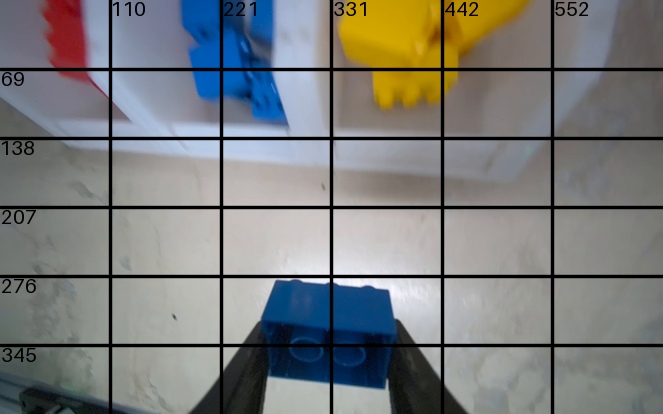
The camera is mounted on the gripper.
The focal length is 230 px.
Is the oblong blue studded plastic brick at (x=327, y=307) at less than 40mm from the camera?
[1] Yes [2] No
[2] No
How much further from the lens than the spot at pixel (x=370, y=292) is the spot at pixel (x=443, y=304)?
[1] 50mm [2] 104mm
[2] 104mm
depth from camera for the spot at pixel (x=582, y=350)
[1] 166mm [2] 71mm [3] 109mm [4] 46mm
[1] 166mm
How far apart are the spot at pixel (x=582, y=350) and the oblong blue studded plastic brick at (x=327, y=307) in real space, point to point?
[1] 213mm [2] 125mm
[1] 213mm
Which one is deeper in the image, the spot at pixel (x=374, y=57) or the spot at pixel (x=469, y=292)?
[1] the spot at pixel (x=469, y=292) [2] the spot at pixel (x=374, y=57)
[1] the spot at pixel (x=469, y=292)
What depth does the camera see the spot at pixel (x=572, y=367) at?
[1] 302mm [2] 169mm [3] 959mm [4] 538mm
[2] 169mm
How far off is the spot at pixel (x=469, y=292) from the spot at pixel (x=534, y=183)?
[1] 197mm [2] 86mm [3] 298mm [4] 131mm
[2] 86mm
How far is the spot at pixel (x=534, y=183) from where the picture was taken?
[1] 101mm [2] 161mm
[2] 161mm
